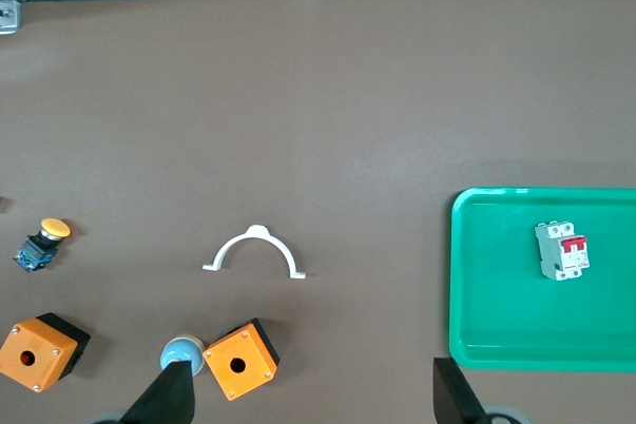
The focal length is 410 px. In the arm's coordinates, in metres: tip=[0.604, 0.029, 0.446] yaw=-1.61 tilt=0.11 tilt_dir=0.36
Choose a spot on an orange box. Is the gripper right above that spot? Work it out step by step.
Orange box: pixel (243, 359)
Where the gripper would land: (342, 252)
Error right in the picture ≈ -0.136 m
Error up in the picture ≈ -0.138 m
Picture right, in the arm's axes = (cos(yaw), sin(yaw)) = (cos(-1.61), sin(-1.61)) = (-0.039, -0.999)
Picture up, in the arm's axes = (-sin(yaw), cos(yaw)) = (0.999, -0.039)
Move = error right × picture right + error up × picture up = -0.136 × (-0.039, -0.999) + (-0.138) × (0.999, -0.039) = (-0.133, 0.141) m
New position = tip + move = (0.604, 0.029) + (-0.133, 0.141) = (0.471, 0.170) m
Length of the move = √((-0.133)² + 0.141²) = 0.194 m
Lined up (within 0.02 m)? 0.194 ≥ 0.02, so no
